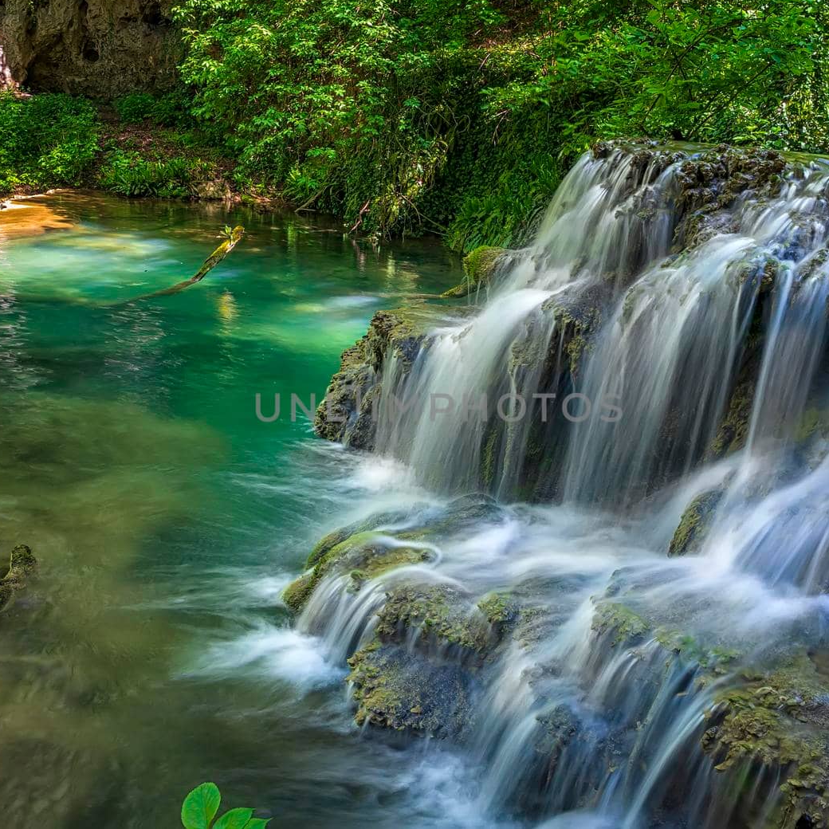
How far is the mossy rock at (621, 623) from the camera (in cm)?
424.6
